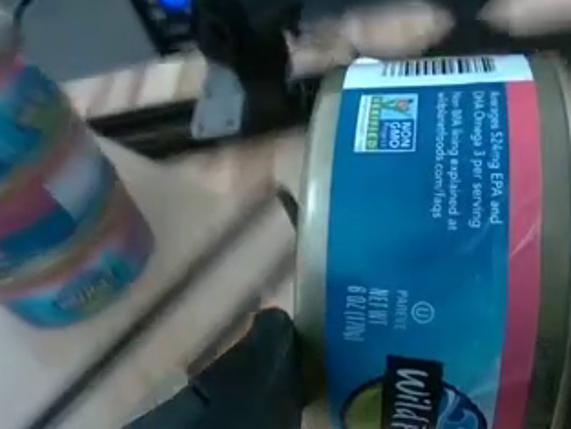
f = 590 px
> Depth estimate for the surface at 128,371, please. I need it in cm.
About 27.1 centimetres
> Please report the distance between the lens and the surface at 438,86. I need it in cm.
About 9.5 centimetres
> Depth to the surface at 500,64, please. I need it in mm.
About 96 millimetres
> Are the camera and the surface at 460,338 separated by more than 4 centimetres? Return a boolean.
True
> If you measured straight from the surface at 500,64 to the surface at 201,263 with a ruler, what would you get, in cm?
About 22.6 centimetres
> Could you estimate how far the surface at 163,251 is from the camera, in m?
About 0.317 metres
